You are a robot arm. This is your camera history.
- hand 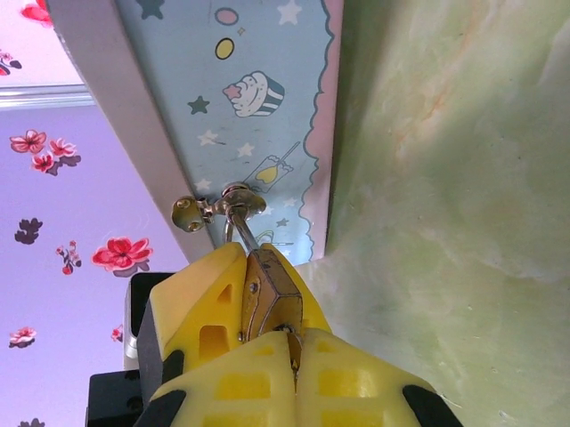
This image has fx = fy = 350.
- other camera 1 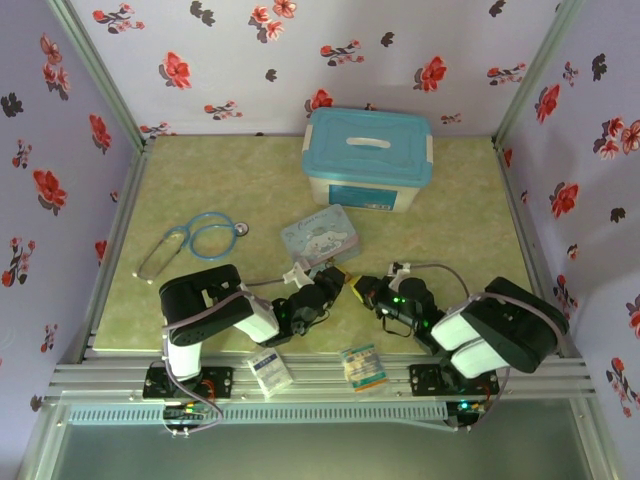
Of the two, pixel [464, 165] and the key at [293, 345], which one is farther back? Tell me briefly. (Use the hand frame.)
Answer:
The more distant is pixel [464, 165].
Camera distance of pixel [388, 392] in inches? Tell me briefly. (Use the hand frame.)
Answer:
2.4 in or so.
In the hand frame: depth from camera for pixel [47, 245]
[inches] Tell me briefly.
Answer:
Close to 27.8 in.
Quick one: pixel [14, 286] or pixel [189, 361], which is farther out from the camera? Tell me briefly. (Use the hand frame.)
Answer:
Pixel [14, 286] sits farther back.
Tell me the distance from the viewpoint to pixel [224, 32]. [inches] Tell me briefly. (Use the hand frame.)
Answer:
The camera is 3.9 in from pixel [224, 32].
